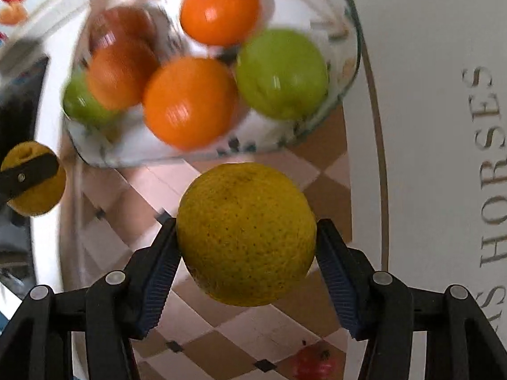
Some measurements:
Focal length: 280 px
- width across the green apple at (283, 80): 5.1 centimetres
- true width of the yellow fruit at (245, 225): 5.1 centimetres
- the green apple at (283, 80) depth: 13.9 centimetres
